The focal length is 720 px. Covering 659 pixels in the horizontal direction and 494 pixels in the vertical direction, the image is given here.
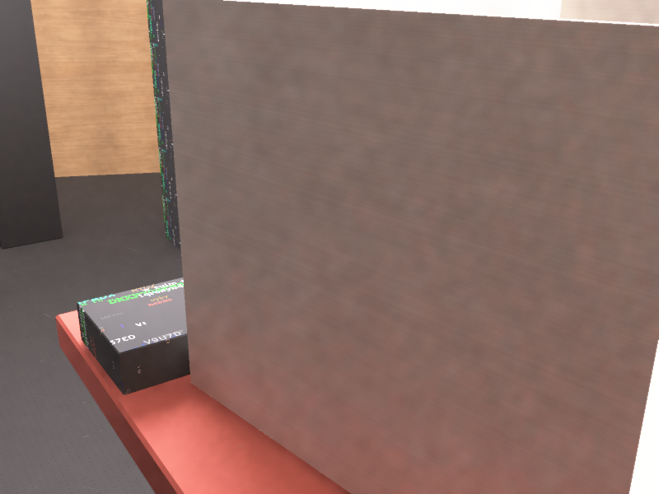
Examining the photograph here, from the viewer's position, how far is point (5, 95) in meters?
2.392

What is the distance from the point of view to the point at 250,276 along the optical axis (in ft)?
1.185

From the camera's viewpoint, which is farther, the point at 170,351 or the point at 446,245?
the point at 170,351

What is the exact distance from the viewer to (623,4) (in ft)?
1.847

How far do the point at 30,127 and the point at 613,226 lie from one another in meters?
2.538

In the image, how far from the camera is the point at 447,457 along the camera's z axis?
29.1 cm

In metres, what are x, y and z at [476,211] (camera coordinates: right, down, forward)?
(0.051, -0.012, 0.250)

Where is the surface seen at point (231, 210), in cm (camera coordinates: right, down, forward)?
(-4.9, -1.8, 35.9)

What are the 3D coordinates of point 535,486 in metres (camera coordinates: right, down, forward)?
(0.074, 0.086, 0.262)

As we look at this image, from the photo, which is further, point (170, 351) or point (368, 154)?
point (170, 351)

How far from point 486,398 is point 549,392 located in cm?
2.8

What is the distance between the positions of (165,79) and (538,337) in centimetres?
224.7

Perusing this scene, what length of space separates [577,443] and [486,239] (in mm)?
75

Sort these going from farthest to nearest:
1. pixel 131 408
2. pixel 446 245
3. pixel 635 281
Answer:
pixel 131 408
pixel 446 245
pixel 635 281

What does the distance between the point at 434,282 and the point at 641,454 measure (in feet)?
0.295

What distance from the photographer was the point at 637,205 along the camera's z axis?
0.684 feet

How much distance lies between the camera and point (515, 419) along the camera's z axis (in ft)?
0.856

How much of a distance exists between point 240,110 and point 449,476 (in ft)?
0.604

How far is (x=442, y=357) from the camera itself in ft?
0.917

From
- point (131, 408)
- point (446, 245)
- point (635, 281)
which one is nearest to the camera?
point (635, 281)

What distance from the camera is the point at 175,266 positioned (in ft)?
7.891

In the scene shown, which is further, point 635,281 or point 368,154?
point 368,154

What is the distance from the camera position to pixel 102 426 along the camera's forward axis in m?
1.571
